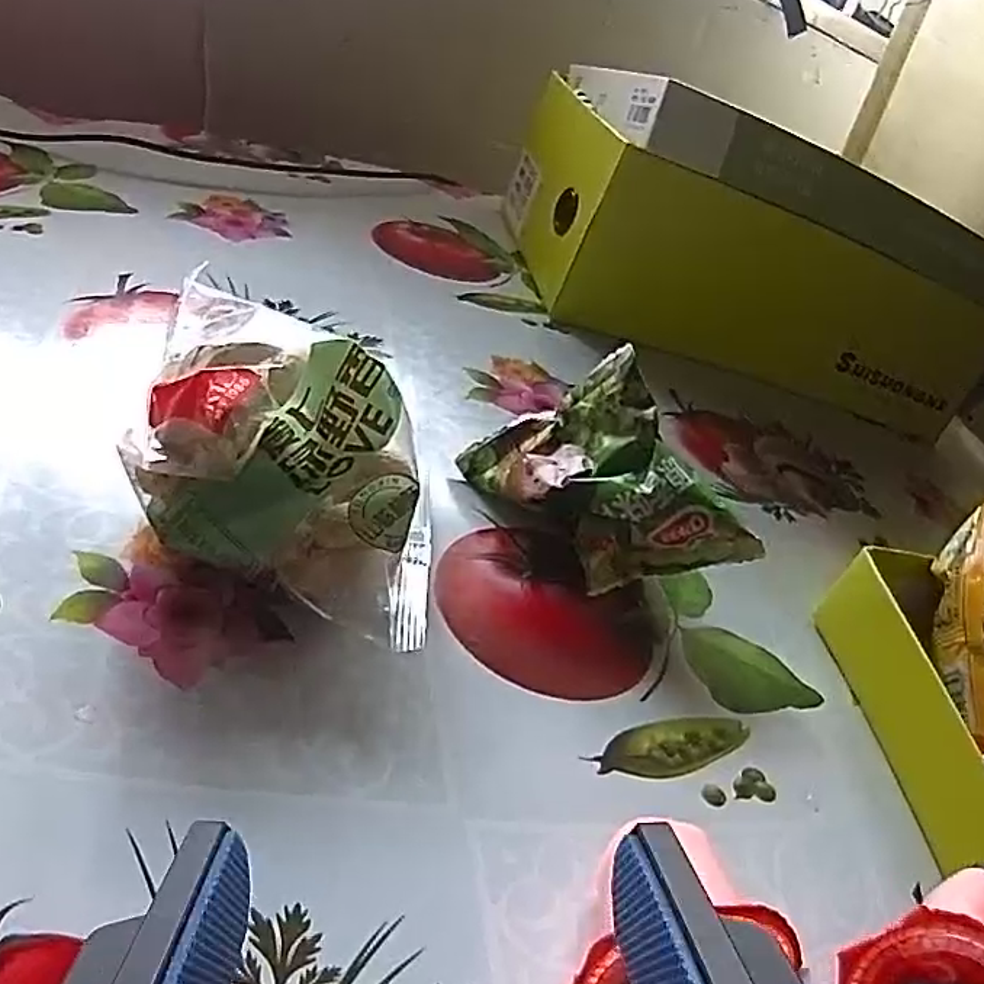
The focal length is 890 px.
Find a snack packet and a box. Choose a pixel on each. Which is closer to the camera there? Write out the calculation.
Snack packet: pixel (270, 453), depth: about 21.6 cm
Box: pixel (682, 224), depth: about 37.4 cm
Comparison: 21.6 < 37.4
Closer to the camera: snack packet
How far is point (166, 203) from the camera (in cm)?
38.4
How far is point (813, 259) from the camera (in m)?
0.39
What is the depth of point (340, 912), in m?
0.18
